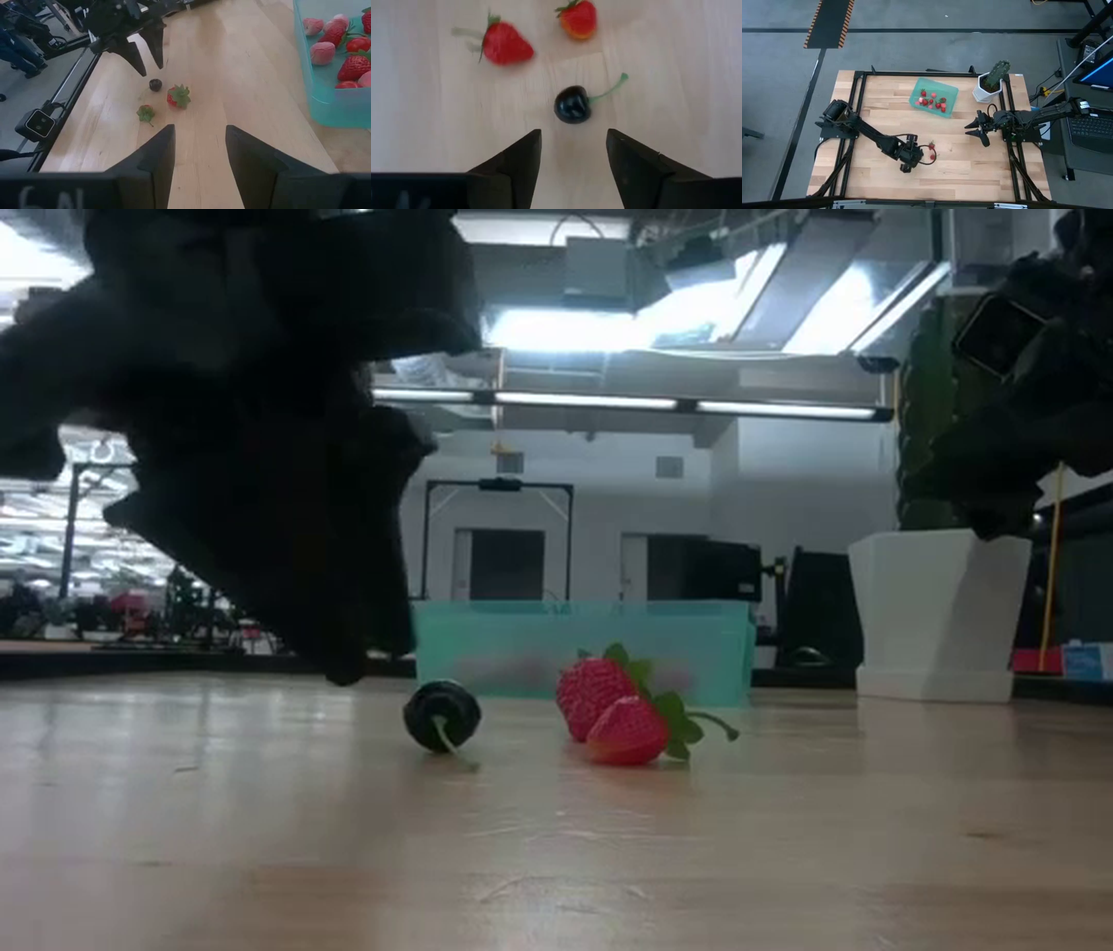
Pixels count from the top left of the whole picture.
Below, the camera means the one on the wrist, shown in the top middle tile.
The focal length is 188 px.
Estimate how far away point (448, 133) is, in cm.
16.3
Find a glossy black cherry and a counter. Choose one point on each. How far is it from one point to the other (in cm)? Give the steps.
Glossy black cherry: at (572, 104), depth ~ 12.8 cm
Counter: at (696, 69), depth ~ 12.7 cm
Difference in the image plane ~ 8.8 cm
Depth difference = 12.8 - 12.7 = 0.1 cm
Distance = sqrt(difference in the image plane**2 + depth difference**2) = sqrt(8.8**2 + 0.1**2) = 8.8 cm
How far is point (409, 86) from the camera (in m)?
0.177
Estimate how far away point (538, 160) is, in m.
0.096
